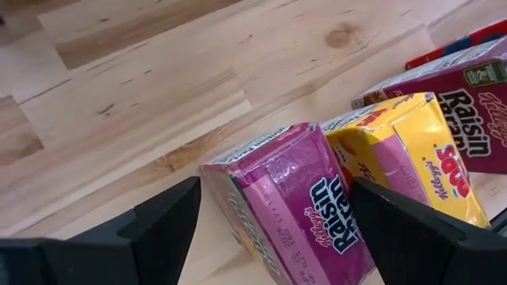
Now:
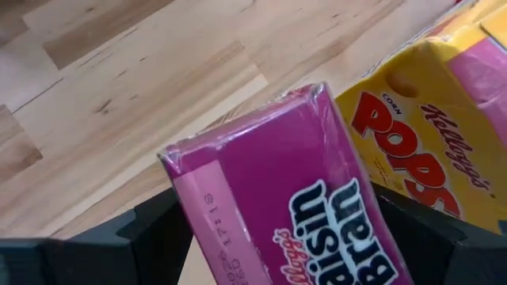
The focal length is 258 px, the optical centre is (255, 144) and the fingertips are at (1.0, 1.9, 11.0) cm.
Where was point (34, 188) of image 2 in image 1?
[33, 175]
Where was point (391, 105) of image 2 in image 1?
[341, 155]
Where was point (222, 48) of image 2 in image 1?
[217, 73]
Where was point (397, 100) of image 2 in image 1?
[344, 153]
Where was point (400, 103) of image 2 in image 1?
[346, 155]
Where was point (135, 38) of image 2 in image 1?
[143, 52]
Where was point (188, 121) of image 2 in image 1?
[181, 131]
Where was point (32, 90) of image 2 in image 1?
[41, 86]
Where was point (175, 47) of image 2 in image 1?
[177, 66]
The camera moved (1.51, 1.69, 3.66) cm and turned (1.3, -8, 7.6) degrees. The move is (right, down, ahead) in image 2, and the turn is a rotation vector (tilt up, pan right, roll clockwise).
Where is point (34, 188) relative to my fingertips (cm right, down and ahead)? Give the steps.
In image 1: (33, 175)
Lens distortion: small
Without the rotation = (33, 175) rotated by (-1.3, 8, -7.6) degrees = (94, 202)
Disparity in x = 94 - 34 = 60 px
Pixels from centre = 94 - 255 = -161 px
Depth = (focal length × move right - pixels from centre × move ahead) / disparity = (258 × 1.51 - (-161) × 3.66) / 60 = (389.58 - (-589.26)) / 60 = 978.84 / 60 = 16.3 cm
Right of the camera ≈ -14.2 cm
Down from the camera ≈ 2.8 cm
Offset = (right, down, depth) - fingertips = (-14.2, 2.8, 16.3) - (1.0, 1.9, 11.0) = (-15.2, 0.9, 5.3) cm
Between the fingers? no
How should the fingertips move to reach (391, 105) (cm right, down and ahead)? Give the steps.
In image 1: (341, 155)
Lens distortion: small
Without the rotation = (341, 155) rotated by (-1.3, 8, -7.6) degrees = (384, 147)
Disparity in y = 147 - 105 = 42 px
Pixels from centre = 147 - 144 = 3 px
Depth = (focal length × move down - pixels from centre × move ahead) / disparity = (258 × 1.69 - 3 × 3.66) / 42 = (436.02 - 10.98) / 42 = 425.04 / 42 = 10.1 cm
Right of the camera = (x - centre x) × depth / focal length = (391 - 255) × 10.1 / 258 = 5.3 cm
Down from the camera = (y - centre y) × depth / focal length = (105 - 144) × 10.1 / 258 = -1.5 cm
Offset = (right, down, depth) - fingertips = (5.3, -1.5, 10.1) - (1.0, 1.9, 11.0) = (4.3, -3.4, -0.9) cm
Between the fingers? no
